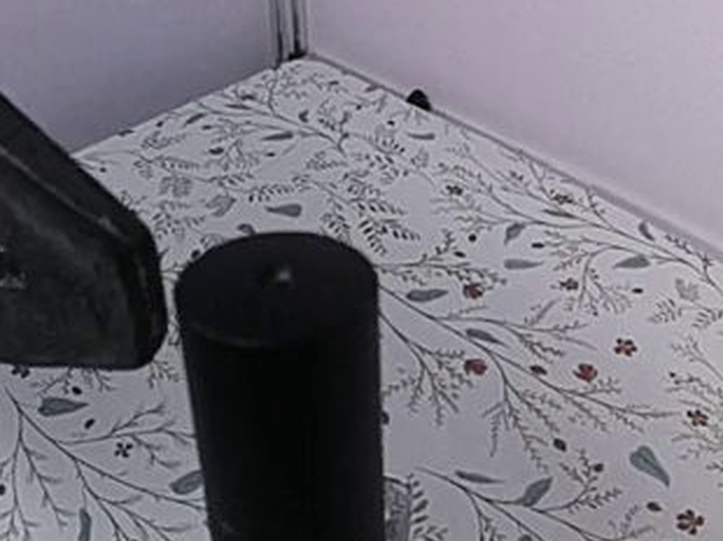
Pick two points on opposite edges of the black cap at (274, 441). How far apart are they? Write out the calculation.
True span ≈ 1.3 cm
Opposite edges: (199, 444), (379, 437)
Apparent span = √((379 − 199)² + (444 − 437)²) = 180 px
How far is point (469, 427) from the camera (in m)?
0.465
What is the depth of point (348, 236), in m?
0.620
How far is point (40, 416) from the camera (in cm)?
48.7
